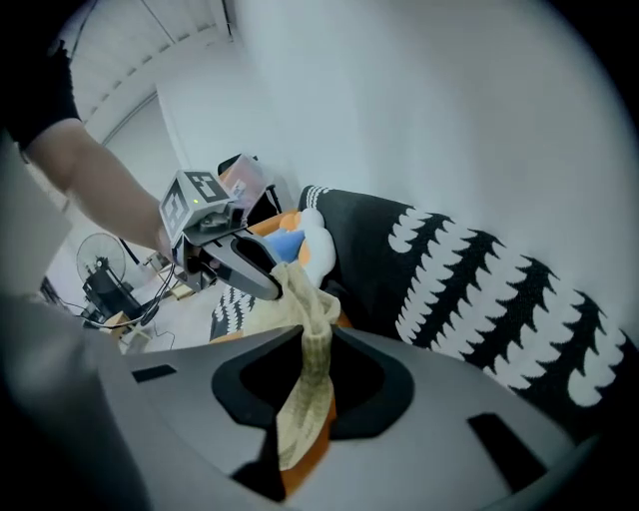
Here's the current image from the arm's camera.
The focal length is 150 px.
What's the depth to the spot at pixel (189, 314), in centimetres? Use a full sentence. Answer: The range from the camera to the spot at pixel (189, 314) is 122.8 cm.
What's the distance to the spot at pixel (434, 234) from the camera position, in centimetres? Use a full sentence. Answer: The distance between the camera and the spot at pixel (434, 234) comes out to 15.6 cm.
The spot at pixel (340, 194) is how far from the spot at pixel (224, 225), in centimetres? Use a full sentence. Answer: The straight-line distance between the spot at pixel (224, 225) and the spot at pixel (340, 194) is 33.4 cm.
